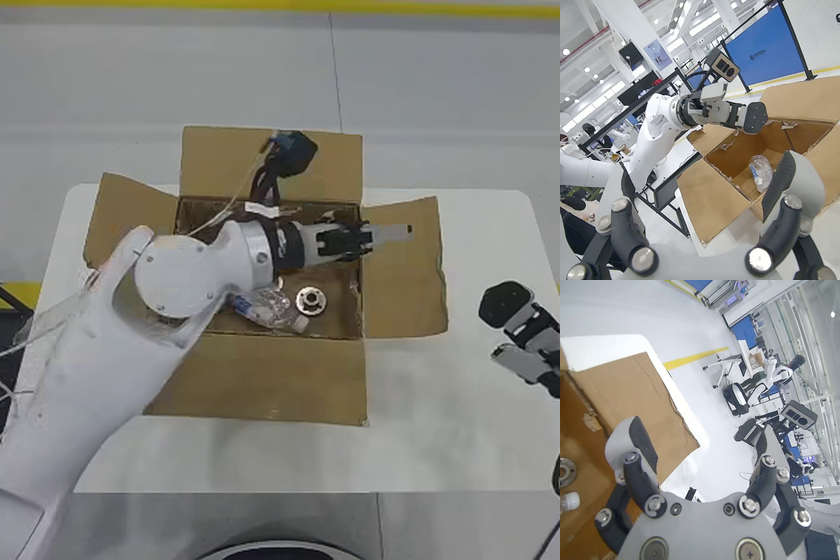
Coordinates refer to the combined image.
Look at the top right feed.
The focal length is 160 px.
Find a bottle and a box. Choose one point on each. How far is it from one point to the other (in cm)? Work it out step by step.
Bottle: pixel (761, 173), depth ≈ 51.3 cm
Box: pixel (730, 199), depth ≈ 32.6 cm
Difference across the image ≈ 12.5 cm
Depth difference = 51.3 - 32.6 = 18.7 cm
Total distance = √(difference across the image² + depth difference²) = √(12.5² + 18.7²) = 22.5 cm
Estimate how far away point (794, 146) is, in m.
0.497
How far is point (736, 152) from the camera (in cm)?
61.3
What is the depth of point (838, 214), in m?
0.335
